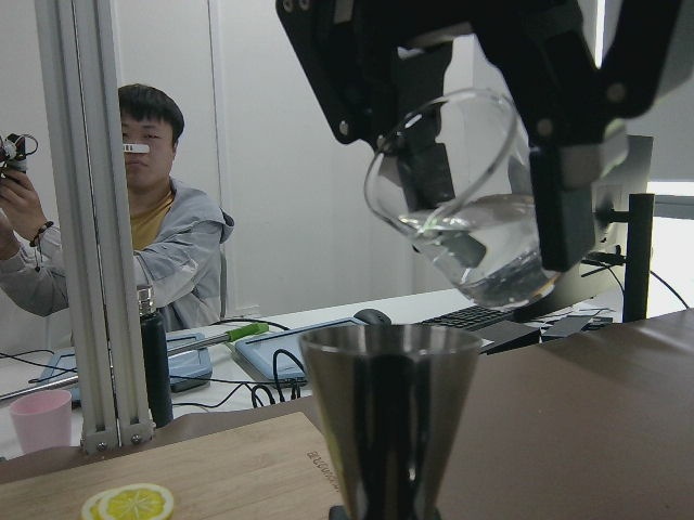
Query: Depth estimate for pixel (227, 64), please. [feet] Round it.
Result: 8ft
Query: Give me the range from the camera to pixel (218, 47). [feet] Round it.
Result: 8ft
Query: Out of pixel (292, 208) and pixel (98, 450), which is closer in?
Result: pixel (98, 450)
